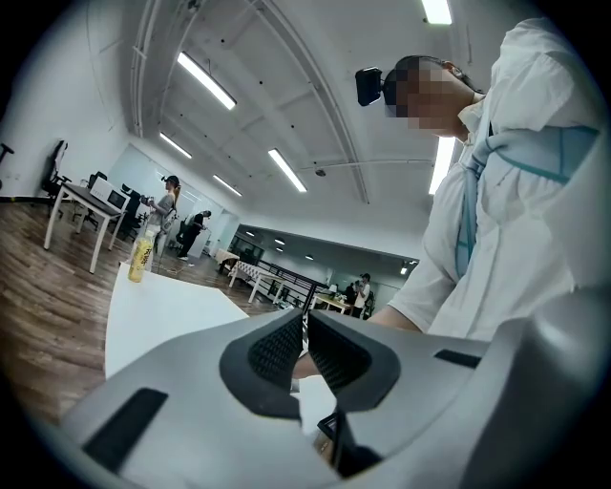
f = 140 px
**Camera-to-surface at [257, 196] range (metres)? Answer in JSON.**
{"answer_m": 6.21}

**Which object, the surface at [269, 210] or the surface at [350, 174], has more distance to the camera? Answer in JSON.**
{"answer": "surface at [269, 210]"}

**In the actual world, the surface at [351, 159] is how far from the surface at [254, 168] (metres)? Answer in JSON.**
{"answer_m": 3.29}

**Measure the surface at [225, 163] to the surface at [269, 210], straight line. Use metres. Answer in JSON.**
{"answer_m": 2.44}

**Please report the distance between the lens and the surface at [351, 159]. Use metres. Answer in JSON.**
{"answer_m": 2.53}

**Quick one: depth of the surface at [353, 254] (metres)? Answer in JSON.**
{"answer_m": 5.08}

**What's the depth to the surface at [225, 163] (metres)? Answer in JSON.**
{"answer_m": 4.52}

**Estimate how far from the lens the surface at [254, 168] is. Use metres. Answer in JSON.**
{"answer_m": 4.36}

